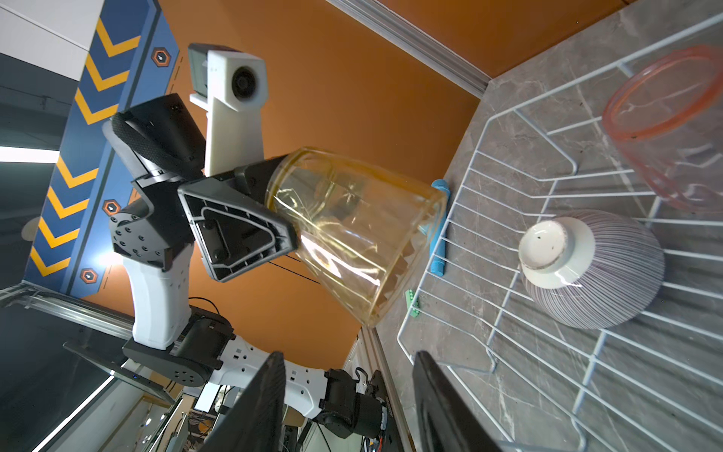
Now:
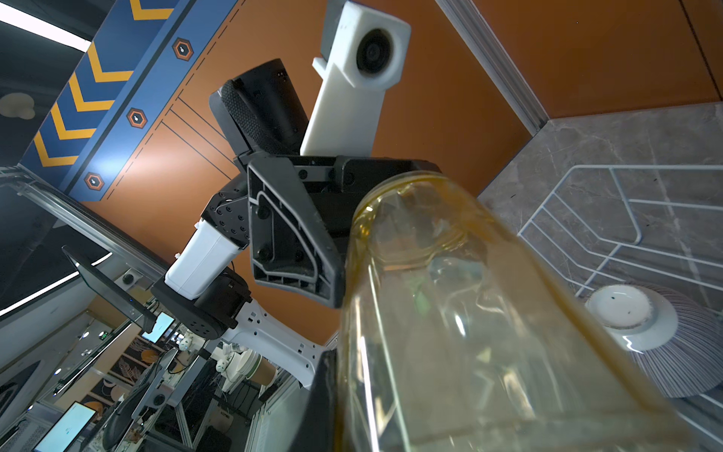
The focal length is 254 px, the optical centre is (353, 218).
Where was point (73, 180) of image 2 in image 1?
[71, 280]
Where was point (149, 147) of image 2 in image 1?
hidden
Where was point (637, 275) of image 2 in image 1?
[580, 205]
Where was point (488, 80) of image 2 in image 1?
[420, 64]
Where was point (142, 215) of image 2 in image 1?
hidden
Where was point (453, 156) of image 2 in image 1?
[411, 145]
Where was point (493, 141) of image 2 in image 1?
[445, 118]
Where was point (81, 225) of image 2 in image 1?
[87, 319]
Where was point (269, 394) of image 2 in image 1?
[305, 435]
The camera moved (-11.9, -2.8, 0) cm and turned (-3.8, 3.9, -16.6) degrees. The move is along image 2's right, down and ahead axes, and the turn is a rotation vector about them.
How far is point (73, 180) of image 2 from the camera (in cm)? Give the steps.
In image 1: (71, 280)
Lens distortion: small
Corrected for the turn = (71, 280) rotated by (3.8, -3.9, 16.6) degrees = (26, 175)
Parallax in x = 26 - 73 = -47 px
Pixels from centre = 26 - 353 = -327 px
Depth = (focal length · move right - pixels from centre · move ahead) / parallax = (254 · (-11.9) - (-327) · 0) / (-47) = (-3022.6 - 0) / (-47) = -3022.6 / (-47) = 64.3 cm
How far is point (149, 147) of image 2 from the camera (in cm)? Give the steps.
In image 1: hidden, so can't triangulate
Depth by eye ≈ 64.5 cm
